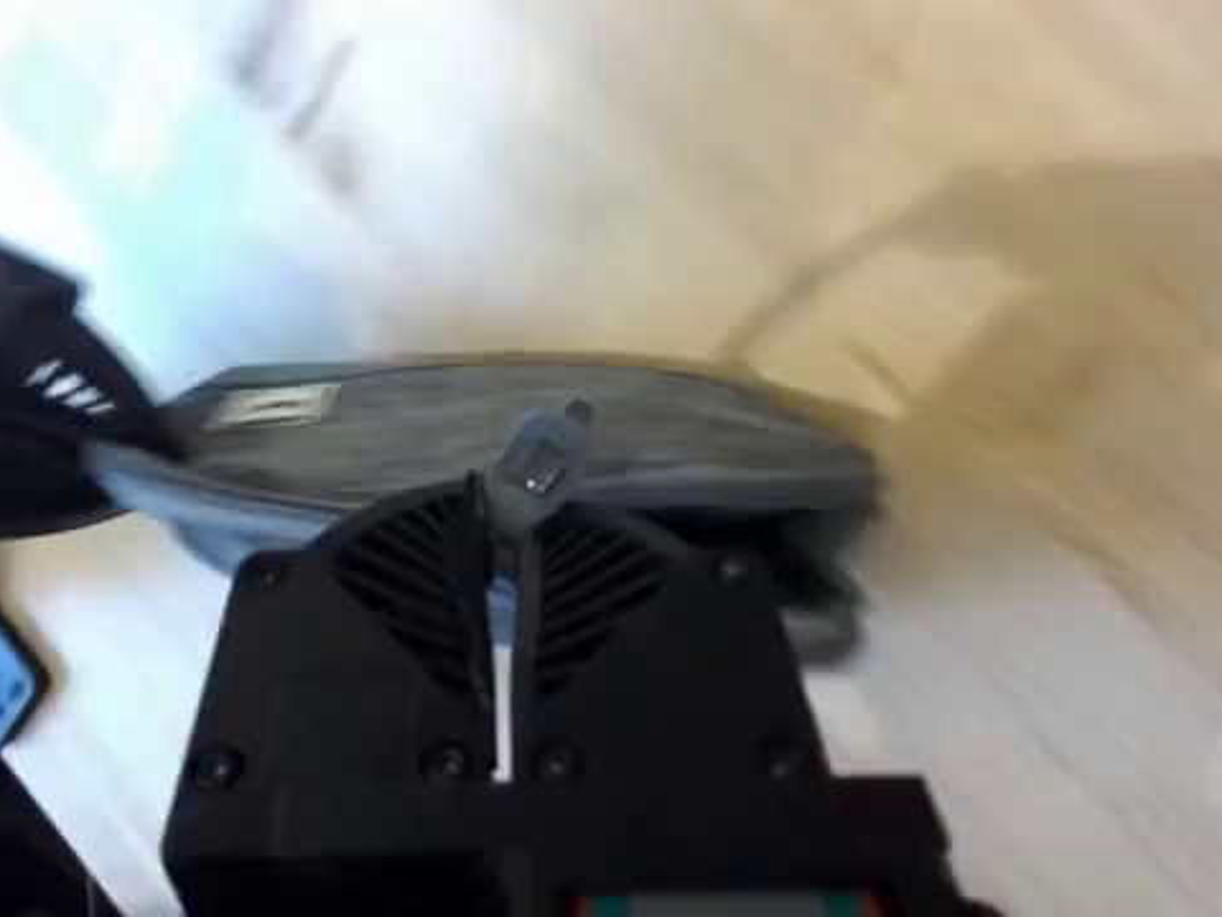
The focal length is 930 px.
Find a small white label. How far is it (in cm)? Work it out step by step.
Pixel: (294, 406)
Edge pixels: (216, 409), (331, 403)
Apparent span = √((331 − 216)² + (409 − 403)²) = 115 px
Physical span ≈ 3.9 cm
Depth = focal length × physical span ÷ apparent span = 930 × 3.9 ÷ 115 = 31.5 cm
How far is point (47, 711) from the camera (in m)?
0.48
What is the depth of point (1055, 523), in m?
0.28
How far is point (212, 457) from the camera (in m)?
0.29
